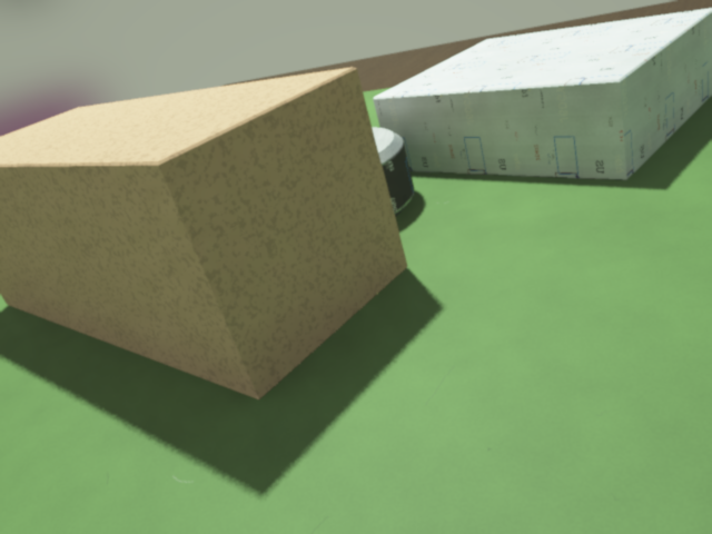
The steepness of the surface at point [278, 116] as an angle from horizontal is 90°.
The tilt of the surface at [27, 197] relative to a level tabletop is 90°.
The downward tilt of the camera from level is 26°.
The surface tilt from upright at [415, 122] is 0°.
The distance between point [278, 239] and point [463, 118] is 16 cm.
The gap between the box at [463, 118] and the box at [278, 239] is 10 cm.
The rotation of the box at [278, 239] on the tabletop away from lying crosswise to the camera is 39°.
